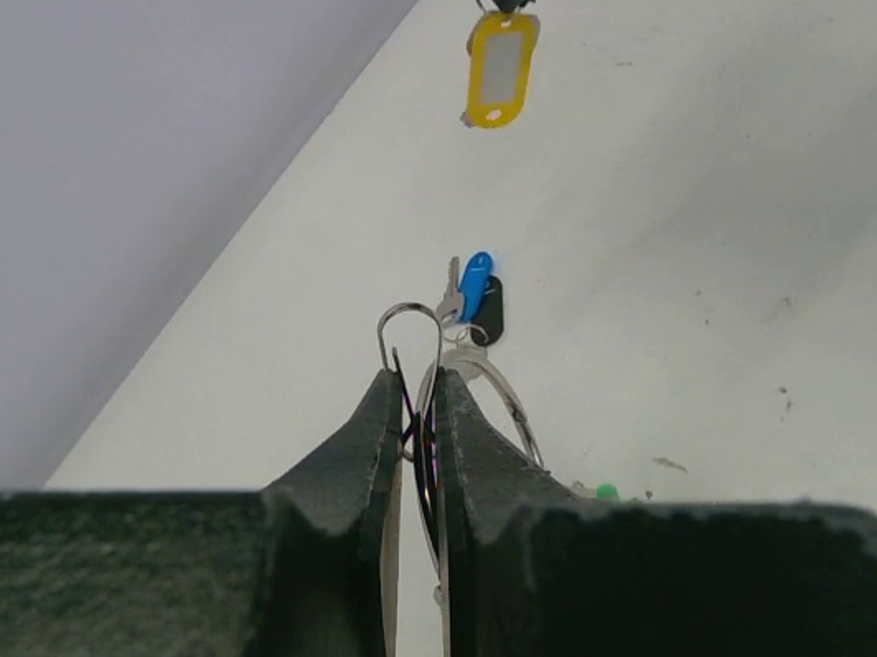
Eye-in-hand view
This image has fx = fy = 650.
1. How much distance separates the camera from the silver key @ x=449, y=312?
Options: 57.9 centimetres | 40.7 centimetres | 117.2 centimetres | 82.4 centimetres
40.7 centimetres
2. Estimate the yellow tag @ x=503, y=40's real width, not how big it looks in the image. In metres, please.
0.020 metres
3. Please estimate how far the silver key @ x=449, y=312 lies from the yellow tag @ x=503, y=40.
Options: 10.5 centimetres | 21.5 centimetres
21.5 centimetres
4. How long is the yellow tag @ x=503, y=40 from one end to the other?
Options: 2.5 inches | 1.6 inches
1.6 inches
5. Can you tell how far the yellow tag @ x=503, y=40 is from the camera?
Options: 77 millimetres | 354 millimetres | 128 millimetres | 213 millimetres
213 millimetres
